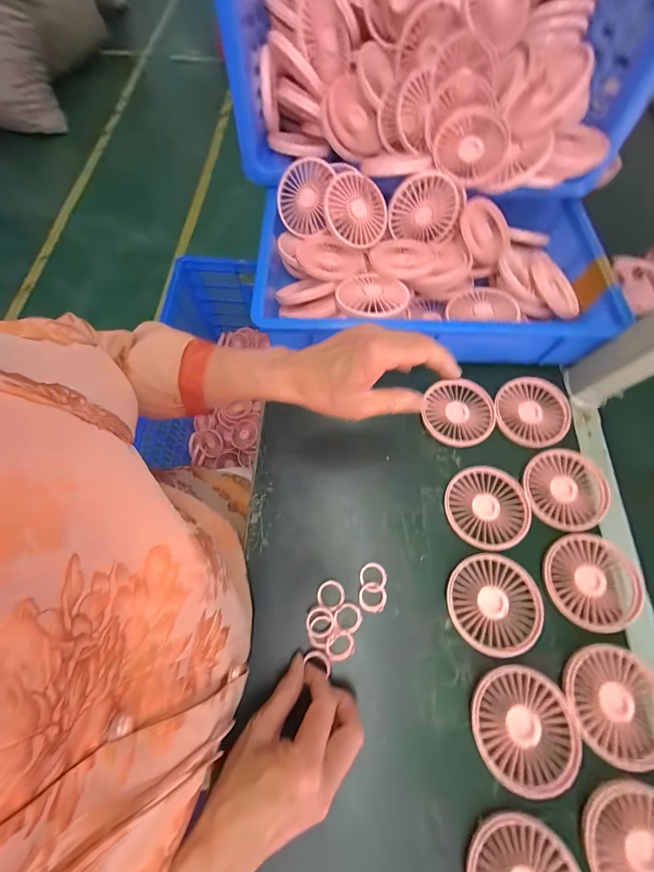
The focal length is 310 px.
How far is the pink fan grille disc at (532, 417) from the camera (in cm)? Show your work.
Endpoints: (495, 412), (571, 412)
True size ≈ 9.7 cm
Size in the image = 571 - 495 = 76 px
Distance = focal length × true size / size in the image = 310 × 9.7 / 76 = 39.6 cm
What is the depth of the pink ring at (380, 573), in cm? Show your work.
Endpoints: (359, 575), (387, 575)
True size ≈ 2.9 cm
Size in the image = 387 - 359 = 28 px
Distance = focal length × true size / size in the image = 310 × 2.9 / 28 = 32.1 cm
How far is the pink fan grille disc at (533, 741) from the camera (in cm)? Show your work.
Endpoints: (526, 666), (526, 799)
True size ≈ 11.9 cm
Size in the image = 799 - 666 = 133 px
Distance = focal length × true size / size in the image = 310 × 11.9 / 133 = 27.7 cm
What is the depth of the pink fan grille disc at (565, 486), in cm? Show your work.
Endpoints: (523, 490), (609, 490)
True size ≈ 9.8 cm
Size in the image = 609 - 523 = 86 px
Distance = focal length × true size / size in the image = 310 × 9.8 / 86 = 35.3 cm
